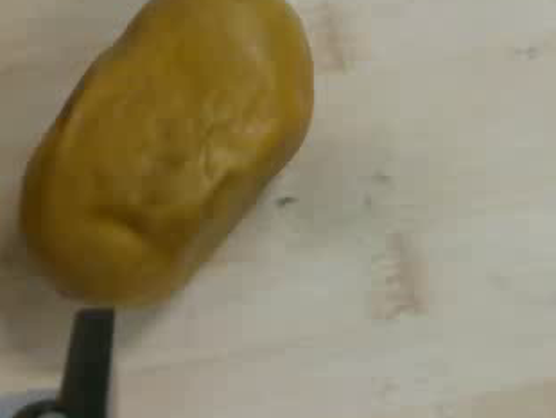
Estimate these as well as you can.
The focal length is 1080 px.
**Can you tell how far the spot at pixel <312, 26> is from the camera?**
I'd say 32.1 centimetres.

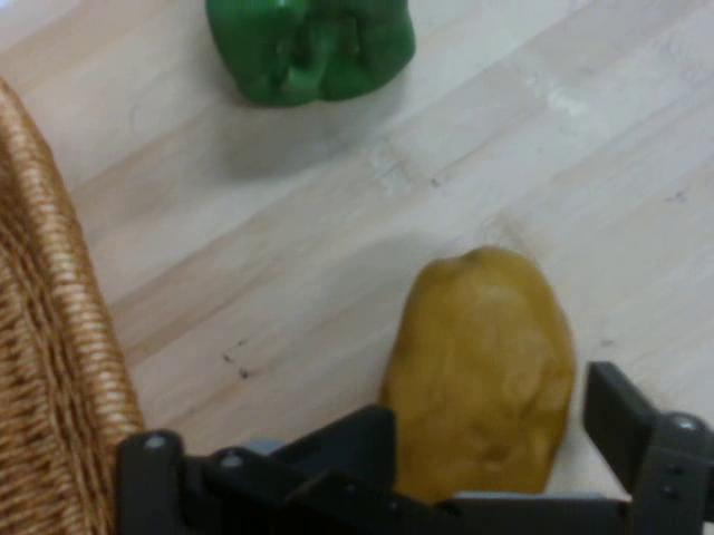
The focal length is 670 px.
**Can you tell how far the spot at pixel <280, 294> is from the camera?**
I'd say 24.1 centimetres.

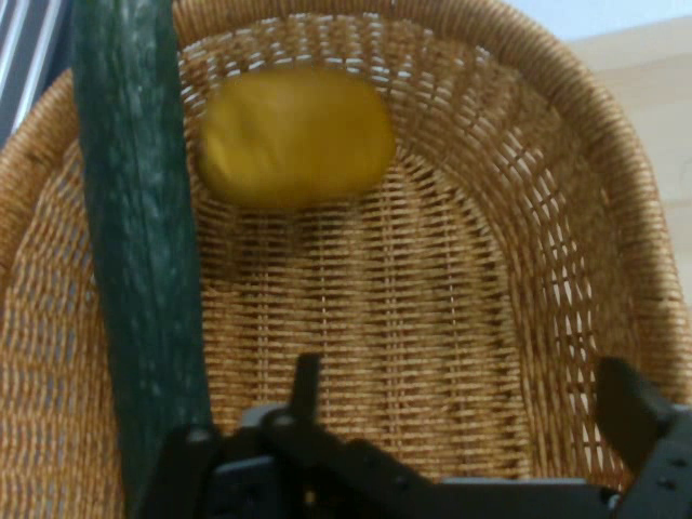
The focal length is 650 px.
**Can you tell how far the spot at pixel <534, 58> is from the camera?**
I'd say 25.7 centimetres.

